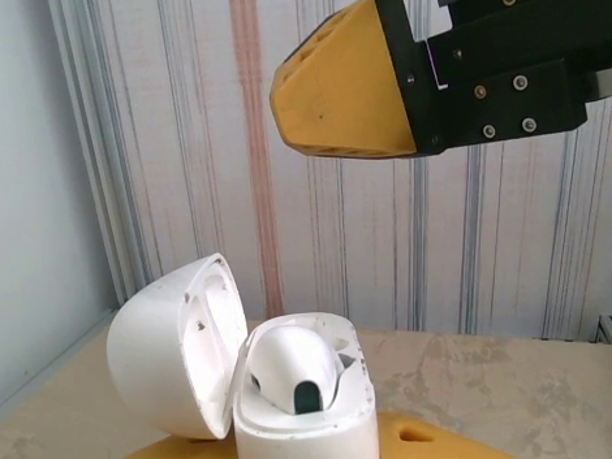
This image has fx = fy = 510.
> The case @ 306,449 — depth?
The z-distance from the camera to the case @ 306,449 is 6.2 cm.
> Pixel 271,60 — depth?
The z-distance from the camera to pixel 271,60 is 68.8 cm.
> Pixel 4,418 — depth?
The z-distance from the camera to pixel 4,418 is 58.2 cm.
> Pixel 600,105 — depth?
The z-distance from the camera to pixel 600,105 is 60.7 cm.
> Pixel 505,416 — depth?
The z-distance from the camera to pixel 505,416 is 52.3 cm.
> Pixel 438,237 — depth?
The z-distance from the camera to pixel 438,237 is 71.4 cm.
